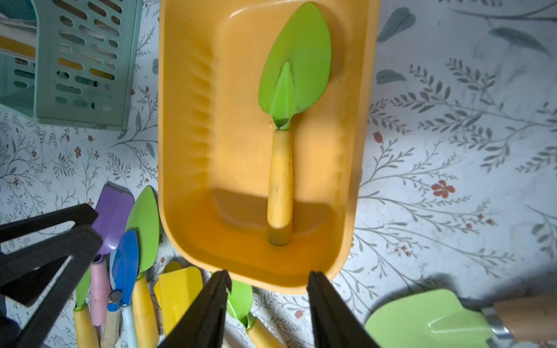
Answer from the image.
**Please report the offset of the green shovel from the fingertips as a signed x, y, z triple in millimeters along the camera axes x forward, y left, z up.**
(82, -9, 52)

